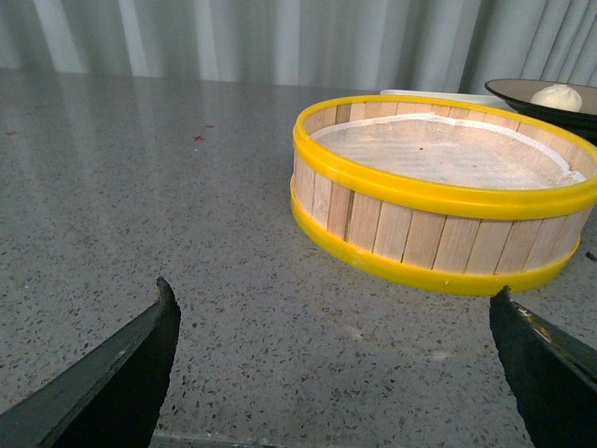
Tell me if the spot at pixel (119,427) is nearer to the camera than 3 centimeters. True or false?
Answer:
False.
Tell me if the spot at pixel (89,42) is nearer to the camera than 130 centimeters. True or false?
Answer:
True.
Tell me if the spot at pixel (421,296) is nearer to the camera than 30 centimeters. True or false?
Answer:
True.
